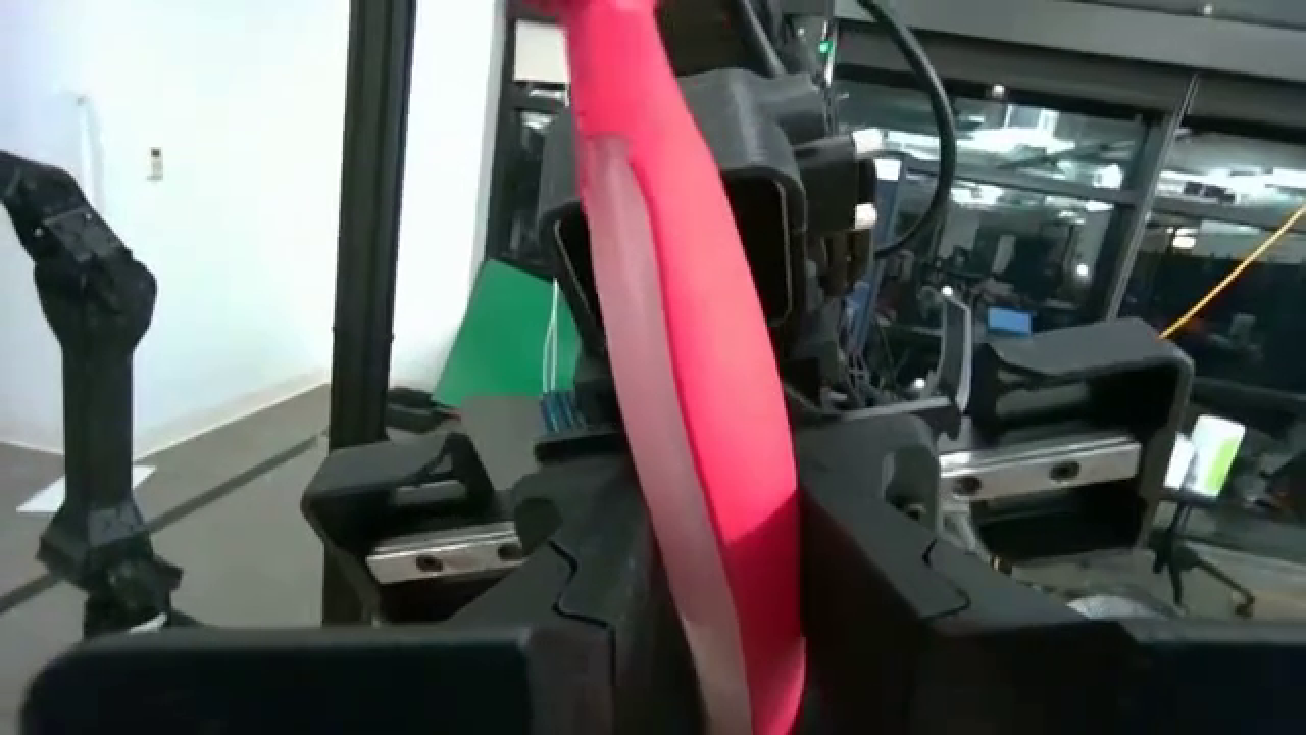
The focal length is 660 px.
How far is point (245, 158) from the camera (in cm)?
278.7
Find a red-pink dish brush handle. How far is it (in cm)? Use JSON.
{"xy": [700, 399], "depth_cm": 7.8}
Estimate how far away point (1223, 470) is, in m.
1.911
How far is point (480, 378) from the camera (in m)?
3.518
